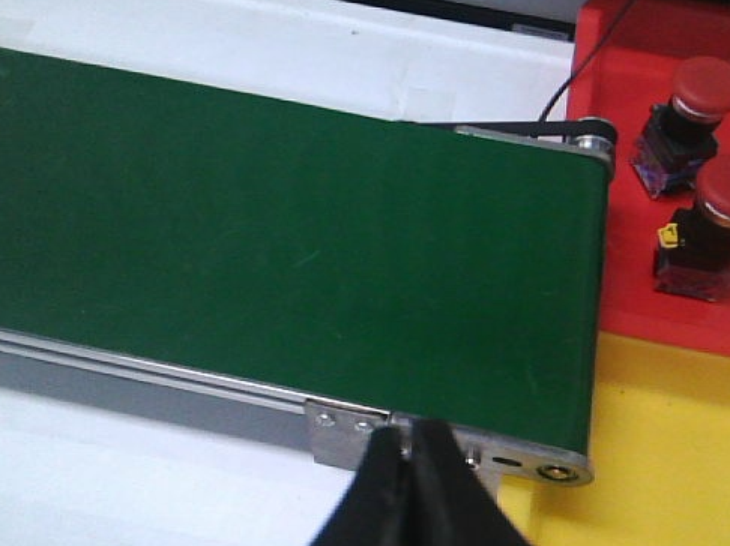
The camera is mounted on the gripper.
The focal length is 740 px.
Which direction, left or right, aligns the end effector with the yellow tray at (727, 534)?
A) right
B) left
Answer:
A
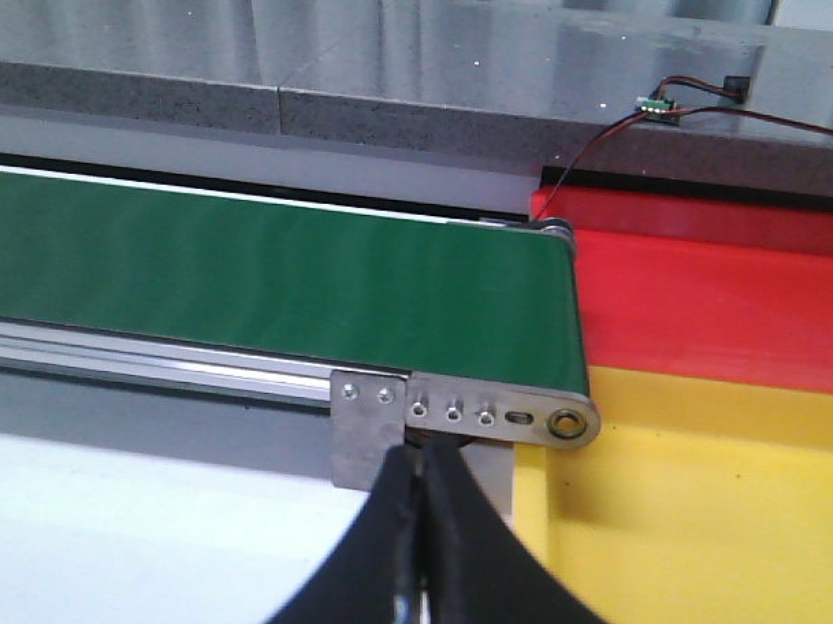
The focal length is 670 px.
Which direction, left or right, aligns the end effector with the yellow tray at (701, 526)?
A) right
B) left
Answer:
A
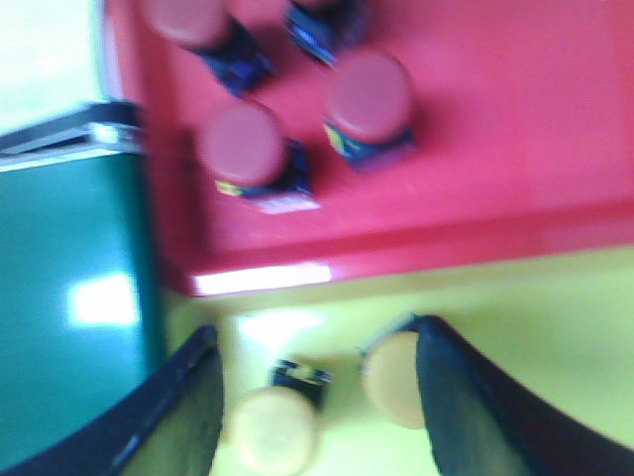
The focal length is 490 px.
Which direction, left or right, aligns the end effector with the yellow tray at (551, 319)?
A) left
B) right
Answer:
B
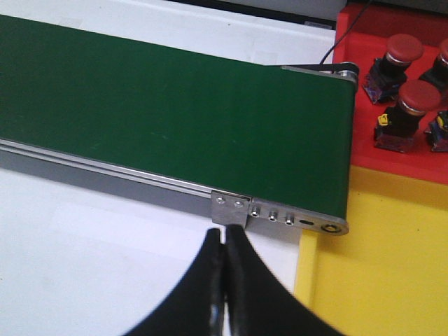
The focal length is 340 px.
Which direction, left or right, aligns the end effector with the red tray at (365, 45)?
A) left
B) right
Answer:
B
